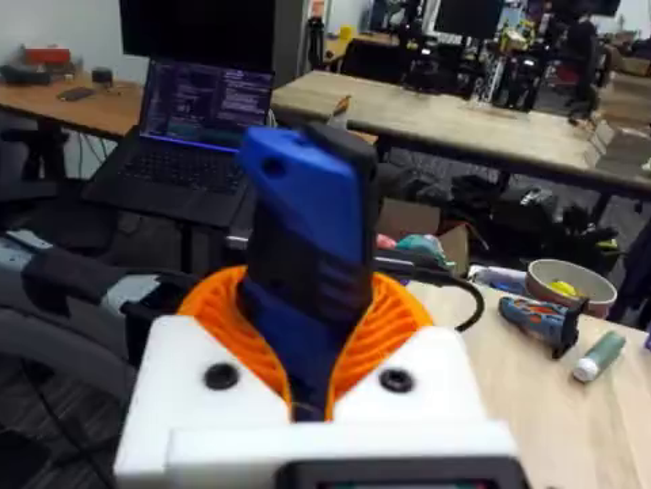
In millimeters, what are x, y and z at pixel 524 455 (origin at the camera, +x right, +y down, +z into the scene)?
(226, 242, 585)

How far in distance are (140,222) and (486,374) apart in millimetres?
2116

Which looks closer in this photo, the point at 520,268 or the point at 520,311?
the point at 520,311

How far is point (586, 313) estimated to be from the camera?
0.895 m

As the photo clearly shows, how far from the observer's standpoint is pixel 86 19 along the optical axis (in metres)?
2.349

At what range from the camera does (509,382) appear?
2.264ft

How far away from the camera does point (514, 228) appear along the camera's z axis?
2449 millimetres

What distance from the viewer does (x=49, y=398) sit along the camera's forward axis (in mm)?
1541

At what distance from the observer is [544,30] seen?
4803mm

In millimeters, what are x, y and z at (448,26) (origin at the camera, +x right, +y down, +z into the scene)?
(1084, -1937, 4447)

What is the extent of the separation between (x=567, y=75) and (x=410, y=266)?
5.765 meters

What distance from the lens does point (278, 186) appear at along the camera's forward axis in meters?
0.159

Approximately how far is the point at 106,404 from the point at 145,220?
1137 mm

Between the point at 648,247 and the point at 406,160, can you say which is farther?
the point at 406,160

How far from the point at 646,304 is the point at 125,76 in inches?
107.77

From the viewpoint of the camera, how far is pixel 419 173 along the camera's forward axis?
3.196 metres

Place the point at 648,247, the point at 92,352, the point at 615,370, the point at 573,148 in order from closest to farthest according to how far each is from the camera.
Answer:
the point at 92,352 → the point at 615,370 → the point at 648,247 → the point at 573,148

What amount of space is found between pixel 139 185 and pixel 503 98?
7.502 ft

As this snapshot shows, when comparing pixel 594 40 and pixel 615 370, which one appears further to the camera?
pixel 594 40

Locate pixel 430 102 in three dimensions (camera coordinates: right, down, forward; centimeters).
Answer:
(53.5, -72.7, 256.4)

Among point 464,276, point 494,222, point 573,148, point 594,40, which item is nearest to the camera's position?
point 464,276

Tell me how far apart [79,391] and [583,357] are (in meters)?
1.472

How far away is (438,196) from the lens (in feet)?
8.747
